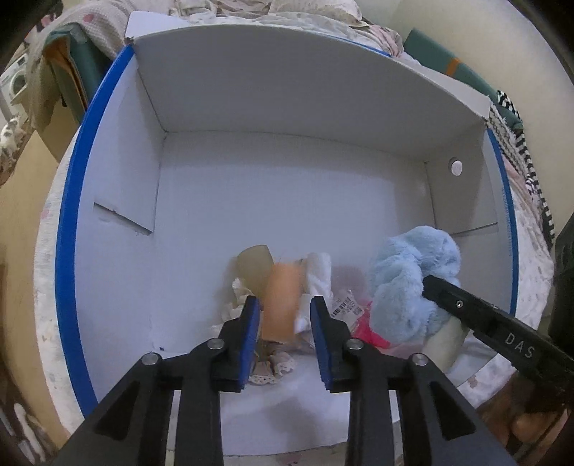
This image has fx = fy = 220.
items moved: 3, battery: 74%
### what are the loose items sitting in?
a white bin with blue edges

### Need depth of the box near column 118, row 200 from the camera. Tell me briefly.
The depth is 4.3 inches.

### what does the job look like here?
moving soft items into or out of a bin

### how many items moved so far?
3 items

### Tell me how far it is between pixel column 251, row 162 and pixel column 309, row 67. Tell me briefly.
roughly 4.1 inches

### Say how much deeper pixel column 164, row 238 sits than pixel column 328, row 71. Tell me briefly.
Looks like 2.0 inches.

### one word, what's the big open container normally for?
storage

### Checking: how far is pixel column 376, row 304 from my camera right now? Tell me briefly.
The camera is 5.1 inches from pixel column 376, row 304.

